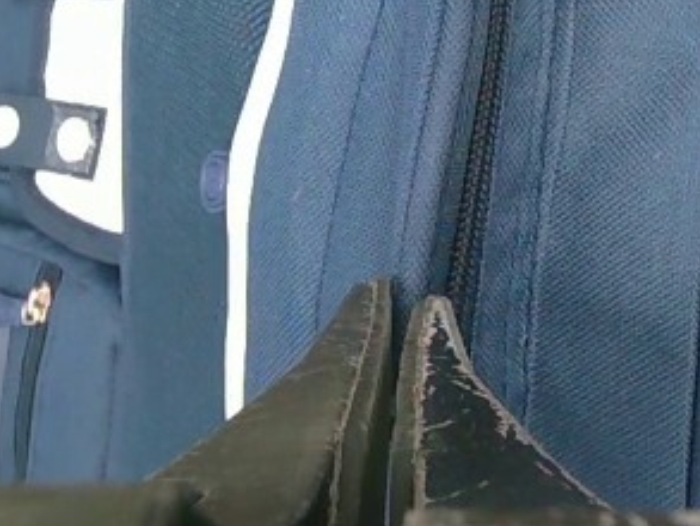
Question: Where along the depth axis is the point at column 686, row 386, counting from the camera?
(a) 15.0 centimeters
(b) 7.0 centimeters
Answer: (a) 15.0 centimeters

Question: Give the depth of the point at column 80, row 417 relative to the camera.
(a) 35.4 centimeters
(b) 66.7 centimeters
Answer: (a) 35.4 centimeters

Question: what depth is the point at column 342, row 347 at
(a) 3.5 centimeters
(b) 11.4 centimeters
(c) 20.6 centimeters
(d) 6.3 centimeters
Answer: (b) 11.4 centimeters

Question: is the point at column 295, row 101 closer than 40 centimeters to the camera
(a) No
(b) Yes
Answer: (b) Yes

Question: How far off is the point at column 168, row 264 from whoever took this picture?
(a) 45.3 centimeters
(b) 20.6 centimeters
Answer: (b) 20.6 centimeters

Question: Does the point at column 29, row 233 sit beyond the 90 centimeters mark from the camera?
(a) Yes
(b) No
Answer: (b) No

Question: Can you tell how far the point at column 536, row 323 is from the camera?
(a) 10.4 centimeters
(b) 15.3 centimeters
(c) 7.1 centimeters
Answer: (b) 15.3 centimeters

